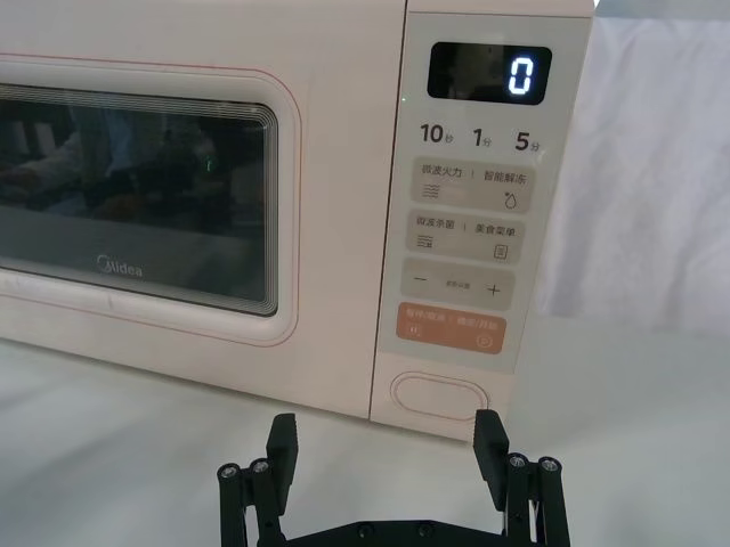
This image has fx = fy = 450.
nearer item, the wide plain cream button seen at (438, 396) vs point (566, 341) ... the wide plain cream button seen at (438, 396)
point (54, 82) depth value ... 25.4 cm
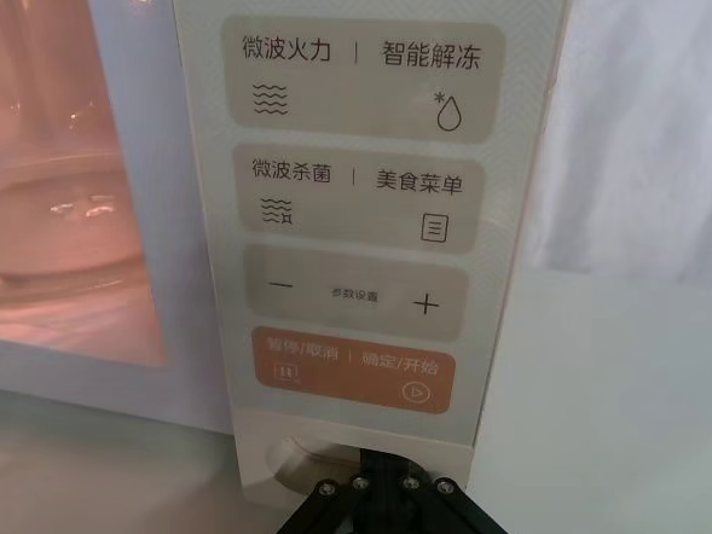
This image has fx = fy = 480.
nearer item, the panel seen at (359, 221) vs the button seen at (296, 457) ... the panel
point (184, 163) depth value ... 11.8 cm
